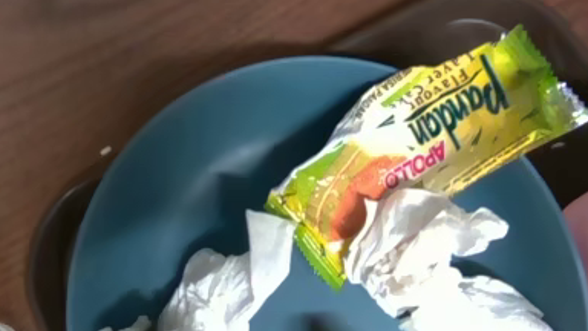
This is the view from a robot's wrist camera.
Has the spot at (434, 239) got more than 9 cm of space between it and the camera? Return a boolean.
true

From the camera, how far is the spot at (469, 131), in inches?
I'd estimate 8.4 in.

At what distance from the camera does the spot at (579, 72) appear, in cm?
The depth is 27.3 cm.

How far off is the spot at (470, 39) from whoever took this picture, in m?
Maybe 0.282 m.

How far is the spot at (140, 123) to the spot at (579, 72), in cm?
Estimated: 23.2 cm.

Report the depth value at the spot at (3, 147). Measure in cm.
The camera is 26.4 cm from the spot at (3, 147).

